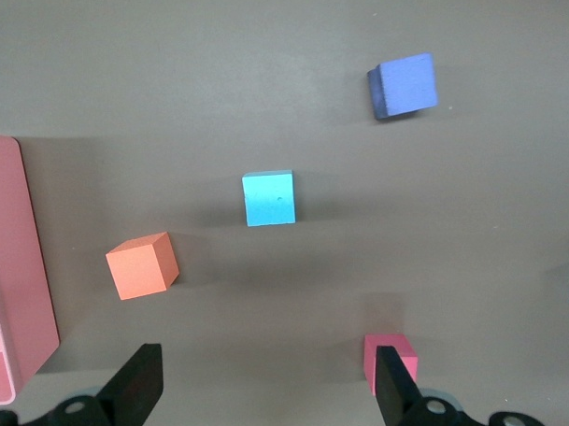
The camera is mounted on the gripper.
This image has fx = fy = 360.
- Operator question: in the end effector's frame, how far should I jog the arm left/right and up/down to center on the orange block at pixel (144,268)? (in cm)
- It's 17.3 centimeters left and 2.5 centimeters down.
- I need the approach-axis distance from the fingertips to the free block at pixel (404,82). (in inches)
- Around 10.1 inches forward.
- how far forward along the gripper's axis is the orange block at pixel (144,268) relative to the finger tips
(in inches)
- 10.8 inches ahead.
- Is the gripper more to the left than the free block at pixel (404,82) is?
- yes
